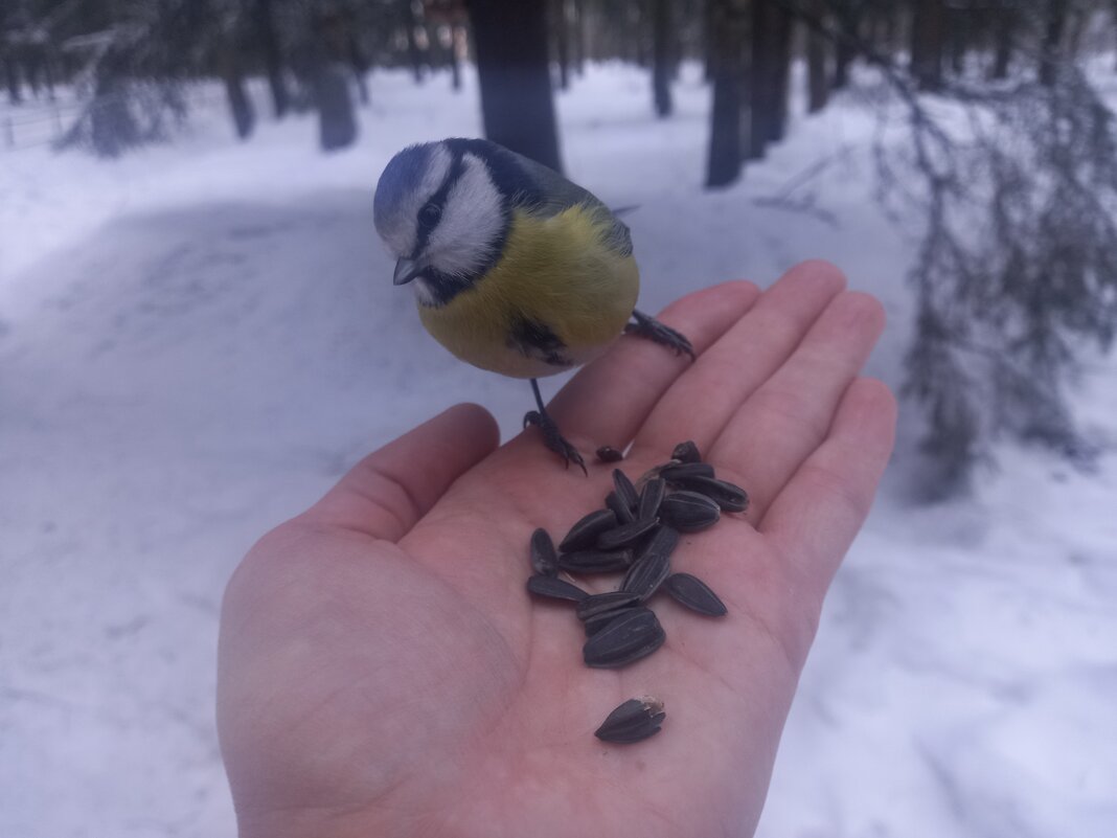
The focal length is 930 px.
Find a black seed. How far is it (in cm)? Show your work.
Position in the image: (719, 493)
Endpoints: (683, 478), (748, 504)
Size in pixels = sqrt((748 - 683)^2 + (504 - 478)^2) = 70 px
Real size: about 1.5 cm
Distance from the camera = focal length * real size / size in pixels = 930 * 1.5 / 70 = 19.9 cm
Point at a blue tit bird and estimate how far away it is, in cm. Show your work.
Position in the image: (511, 264)
Endpoints: (393, 159), (692, 356)
Size in pixels = sqrt((692 - 393)^2 + (356 - 159)^2) = 358 px
Real size: about 6.9 cm
Distance from the camera = focal length * real size / size in pixels = 930 * 6.9 / 358 = 17.9 cm
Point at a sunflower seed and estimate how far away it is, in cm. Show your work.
Position in the image: (624, 640)
Endpoints: (585, 660), (658, 623)
Size in pixels = sqrt((658 - 585)^2 + (660 - 623)^2) = 82 px
Real size: about 1.5 cm
Distance from the camera = focal length * real size / size in pixels = 930 * 1.5 / 82 = 17.0 cm
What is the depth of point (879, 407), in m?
0.220
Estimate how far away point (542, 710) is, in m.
0.156
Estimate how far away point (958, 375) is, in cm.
28.7
